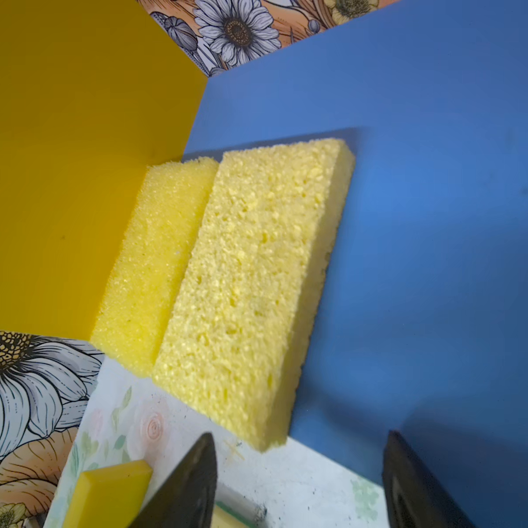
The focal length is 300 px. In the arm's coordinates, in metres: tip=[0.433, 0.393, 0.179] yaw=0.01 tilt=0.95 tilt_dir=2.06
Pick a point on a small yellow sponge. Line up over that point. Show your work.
Small yellow sponge: at (247, 303)
Going straight down, the gripper lands at: (327, 440)
Offset right in the picture ~ -0.029 m
Offset up in the picture ~ 0.050 m
Picture right, in the arm's axes = (cos(yaw), sin(yaw)) = (cos(0.01), sin(0.01)) = (1.000, 0.010)
Picture up, in the arm's axes = (-sin(yaw), cos(yaw)) = (-0.010, 1.000)
Move = offset right * picture right + offset up * picture up = -0.029 * (1.000, 0.010) + 0.050 * (-0.010, 1.000) = (-0.030, 0.050) m
Target = tip + move = (0.433, 0.393) + (-0.030, 0.050) = (0.403, 0.443) m
Distance to move = sqrt((-0.030)**2 + 0.050**2) = 0.058 m
Lined up before the move (within 0.02 m)? 0.058 >= 0.02, so no
